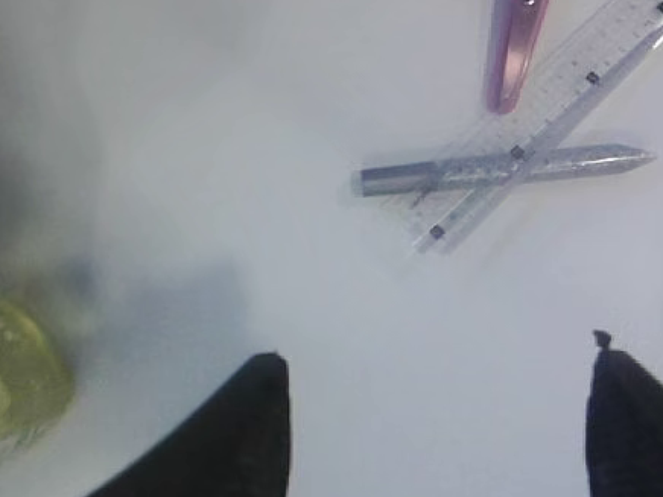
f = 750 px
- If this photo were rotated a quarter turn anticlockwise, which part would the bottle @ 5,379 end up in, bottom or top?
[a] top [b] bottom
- b
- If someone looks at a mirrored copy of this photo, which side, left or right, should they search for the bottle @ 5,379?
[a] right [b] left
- a
